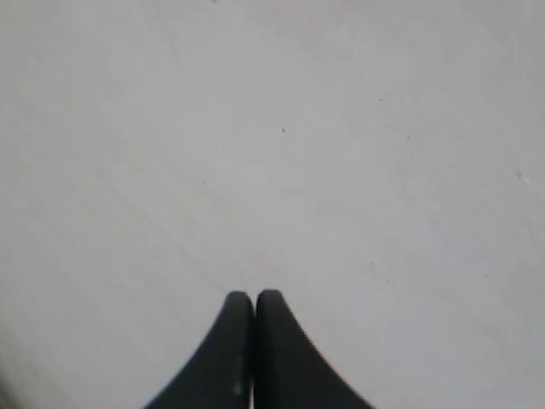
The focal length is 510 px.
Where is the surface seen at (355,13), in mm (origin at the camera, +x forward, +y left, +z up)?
(295, -48, 111)

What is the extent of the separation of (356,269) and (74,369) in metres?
0.167

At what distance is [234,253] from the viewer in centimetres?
28.8

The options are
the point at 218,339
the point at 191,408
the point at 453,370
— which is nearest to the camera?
the point at 191,408

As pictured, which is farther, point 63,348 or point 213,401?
point 63,348

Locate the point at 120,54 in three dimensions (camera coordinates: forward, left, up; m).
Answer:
(0.293, 0.089, 0.088)

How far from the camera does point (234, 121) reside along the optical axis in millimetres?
292

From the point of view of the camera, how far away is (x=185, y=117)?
29.2 centimetres

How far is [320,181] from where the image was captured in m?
0.290

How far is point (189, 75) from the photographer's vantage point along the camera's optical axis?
0.293 meters

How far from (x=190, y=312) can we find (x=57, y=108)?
0.461ft

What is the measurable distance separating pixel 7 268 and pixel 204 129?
137mm

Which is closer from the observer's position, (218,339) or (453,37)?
(218,339)

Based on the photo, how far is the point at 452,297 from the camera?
286 mm

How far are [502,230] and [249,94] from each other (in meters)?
0.161

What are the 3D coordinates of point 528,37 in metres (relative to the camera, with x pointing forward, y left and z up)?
(0.295, -0.146, 0.095)

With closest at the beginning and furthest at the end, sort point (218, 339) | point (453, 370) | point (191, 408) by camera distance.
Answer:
1. point (191, 408)
2. point (218, 339)
3. point (453, 370)

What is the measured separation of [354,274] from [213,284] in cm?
8.0

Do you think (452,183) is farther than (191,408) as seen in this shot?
Yes

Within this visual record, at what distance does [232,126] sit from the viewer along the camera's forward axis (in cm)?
29.2

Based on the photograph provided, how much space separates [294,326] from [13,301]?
0.243 m

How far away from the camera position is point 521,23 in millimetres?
295

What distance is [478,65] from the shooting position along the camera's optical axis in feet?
0.965
